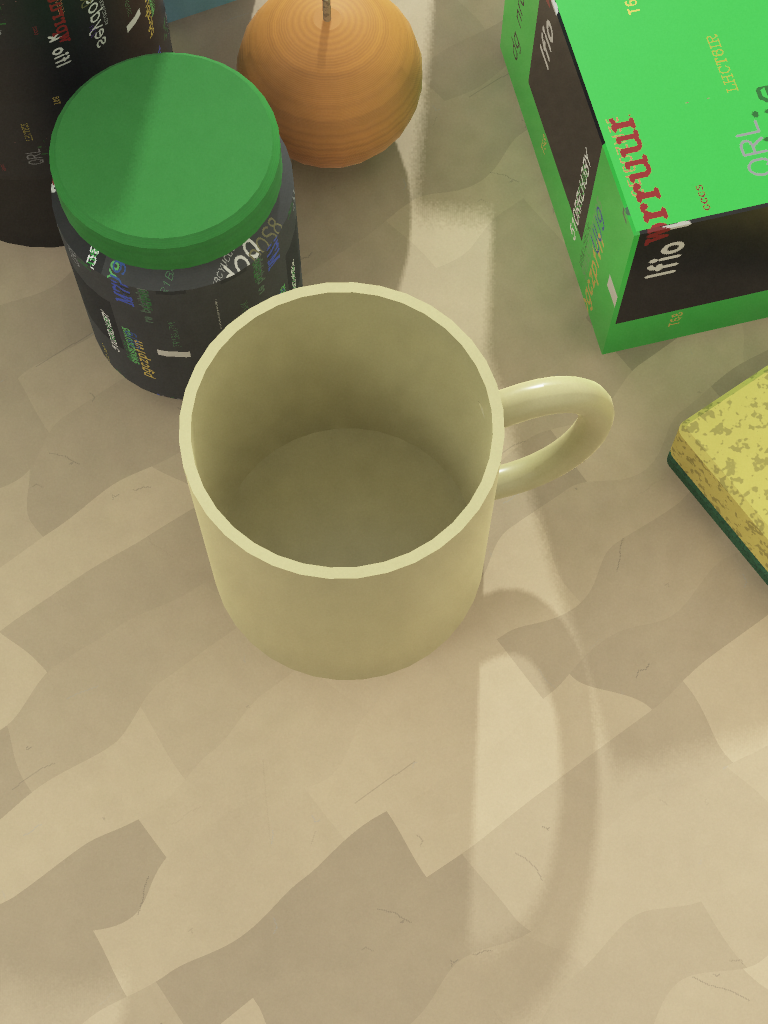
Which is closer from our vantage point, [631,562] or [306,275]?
[631,562]

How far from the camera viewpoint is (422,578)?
42.8cm

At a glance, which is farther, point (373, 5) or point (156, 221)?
point (373, 5)

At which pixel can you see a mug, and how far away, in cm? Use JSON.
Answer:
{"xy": [359, 472], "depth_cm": 51.5}

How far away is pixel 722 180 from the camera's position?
1.548ft

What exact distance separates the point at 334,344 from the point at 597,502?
0.336 feet

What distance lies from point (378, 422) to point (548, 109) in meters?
0.11

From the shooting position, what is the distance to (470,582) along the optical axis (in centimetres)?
47.4

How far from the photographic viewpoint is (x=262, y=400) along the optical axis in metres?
0.48

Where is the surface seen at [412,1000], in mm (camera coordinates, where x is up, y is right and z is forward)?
(-134, 8, 462)

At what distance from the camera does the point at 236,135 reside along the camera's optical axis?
0.45 metres

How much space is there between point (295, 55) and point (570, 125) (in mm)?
87

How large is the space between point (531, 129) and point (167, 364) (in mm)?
153

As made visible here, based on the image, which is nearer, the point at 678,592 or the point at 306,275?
the point at 678,592

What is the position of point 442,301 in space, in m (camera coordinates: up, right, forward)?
(0.068, 0.019, 0.541)

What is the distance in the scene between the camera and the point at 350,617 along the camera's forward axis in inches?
17.31

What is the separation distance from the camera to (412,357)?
0.46 meters

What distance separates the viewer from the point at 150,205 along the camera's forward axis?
44.4 cm
